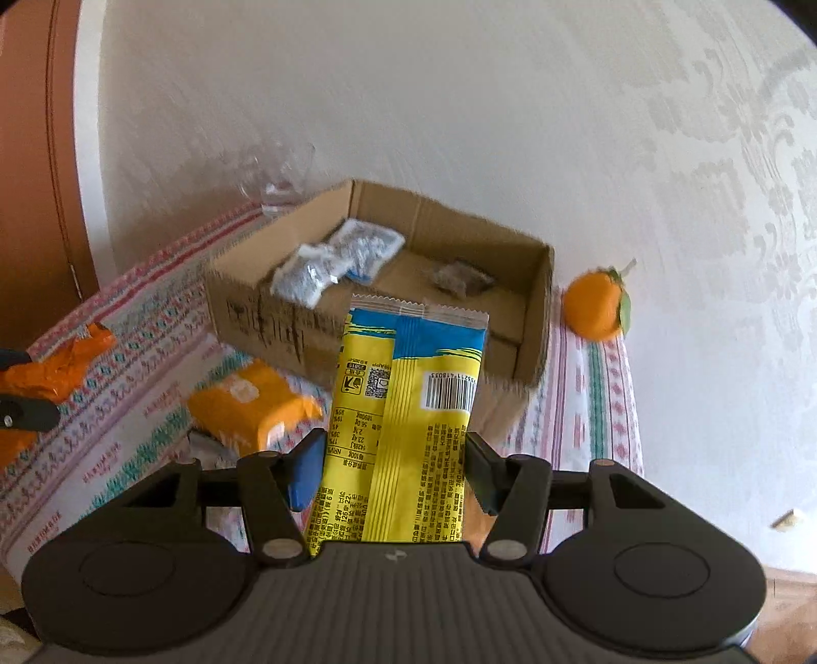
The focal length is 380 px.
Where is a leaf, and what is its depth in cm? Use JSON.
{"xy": [625, 305], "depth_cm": 37.0}
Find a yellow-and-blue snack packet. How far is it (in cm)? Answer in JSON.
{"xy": [364, 360], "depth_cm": 15.0}
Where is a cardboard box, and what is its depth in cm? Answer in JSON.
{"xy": [299, 339], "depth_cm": 25.5}
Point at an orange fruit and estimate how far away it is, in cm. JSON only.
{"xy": [597, 301], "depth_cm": 37.6}
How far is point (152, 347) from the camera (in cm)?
28.0
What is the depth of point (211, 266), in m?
0.260
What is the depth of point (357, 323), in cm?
15.7
